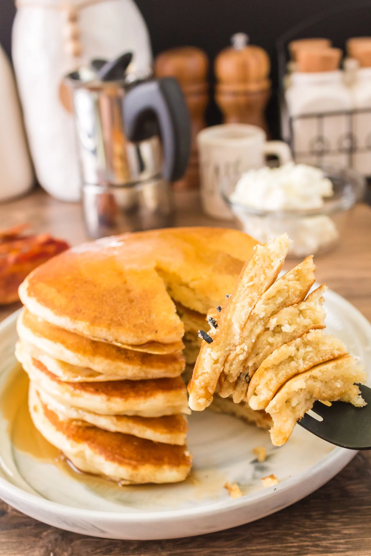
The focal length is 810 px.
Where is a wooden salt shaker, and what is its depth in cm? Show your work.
Location: (193, 95)
Endpoints: (183, 47), (196, 187)
Apparent size = √((196 − 183)² + (187 − 47)²) = 141 px
True size ≈ 14.9 cm
Distance = focal length × true size / apparent size = 810 × 14.9 / 141 = 85.6 cm
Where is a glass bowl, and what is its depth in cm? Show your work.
Location: (301, 220)
Endpoints: (240, 226), (362, 196)
Apparent size = √((362 − 240)² + (226 − 196)²) = 126 px
True size ≈ 11.1 cm
Distance = focal length × true size / apparent size = 810 × 11.1 / 126 = 71.4 cm
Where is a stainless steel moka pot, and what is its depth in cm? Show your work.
Location: (128, 148)
Endpoints: (126, 55), (129, 230)
Apparent size = √((129 − 126)² + (230 − 55)²) = 175 px
True size ≈ 15.8 cm
Distance = focal length × true size / apparent size = 810 × 15.8 / 175 = 73.1 cm
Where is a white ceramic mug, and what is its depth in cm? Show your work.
Location: (231, 159)
Endpoints: (201, 199), (260, 129)
Apparent size = √((260 − 201)² + (199 − 129)²) = 92 px
True size ≈ 9.0 cm
Distance = focal length × true size / apparent size = 810 × 9.0 / 92 = 79.2 cm
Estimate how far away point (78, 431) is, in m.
0.51
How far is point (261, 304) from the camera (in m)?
0.46
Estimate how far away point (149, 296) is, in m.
0.53
